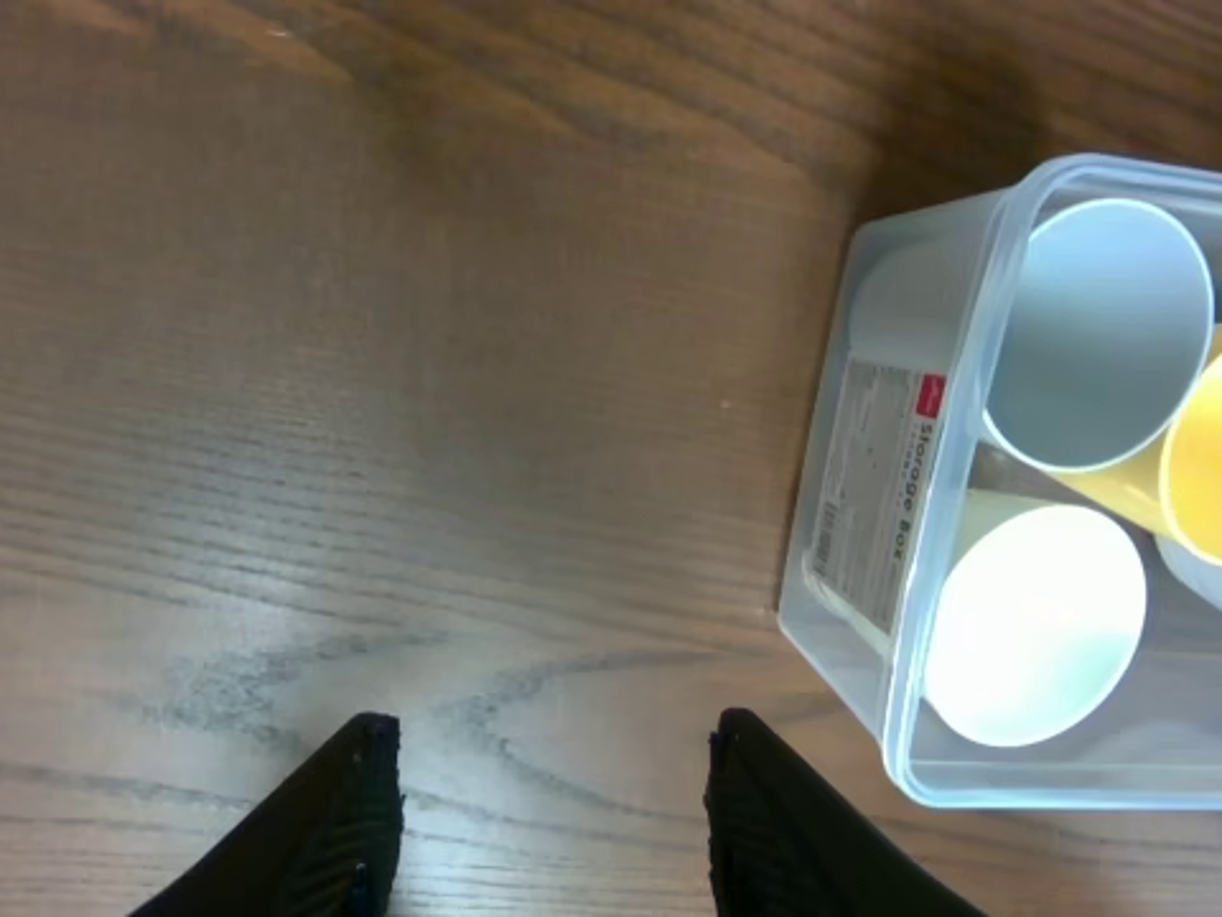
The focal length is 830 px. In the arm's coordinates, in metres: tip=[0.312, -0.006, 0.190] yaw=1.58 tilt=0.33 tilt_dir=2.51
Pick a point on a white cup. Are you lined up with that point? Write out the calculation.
White cup: pixel (1042, 602)
Where the gripper would land: (417, 446)
Error right in the picture ≈ 0.180 m
Error up in the picture ≈ -0.036 m
Picture right, in the arm's axes = (cos(yaw), sin(yaw)) = (cos(1.58), sin(1.58)) = (-0.009, 1.000)
Picture up, in the arm's axes = (-sin(yaw), cos(yaw)) = (-1.000, -0.009)
Move = error right × picture right + error up × picture up = 0.180 × (-0.009, 1.000) + (-0.036) × (-1.000, -0.009) = (0.034, 0.180) m
Goal = tip + move = (0.312, -0.006) + (0.034, 0.180) = (0.346, 0.174) m
Length of the move = √(0.034² + 0.180²) = 0.183 m
Lined up (within 0.02 m)? 0.183 ≥ 0.02, so no
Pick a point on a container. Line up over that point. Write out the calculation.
Container: pixel (1210, 734)
Where the gripper would land: (417, 446)
Error right in the picture ≈ 0.372 m
Error up in the picture ≈ -0.147 m
Picture right, in the arm's axes = (cos(yaw), sin(yaw)) = (cos(1.58), sin(1.58)) = (-0.009, 1.000)
Picture up, in the arm's axes = (-sin(yaw), cos(yaw)) = (-1.000, -0.009)
Move = error right × picture right + error up × picture up = 0.372 × (-0.009, 1.000) + (-0.147) × (-1.000, -0.009) = (0.144, 0.373) m
Goal = tip + move = (0.312, -0.006) + (0.144, 0.373) = (0.456, 0.367) m
Length of the move = √(0.144² + 0.373²) = 0.400 m
Lined up to begin with (within 0.02 m)? 0.400 ≥ 0.02, so no
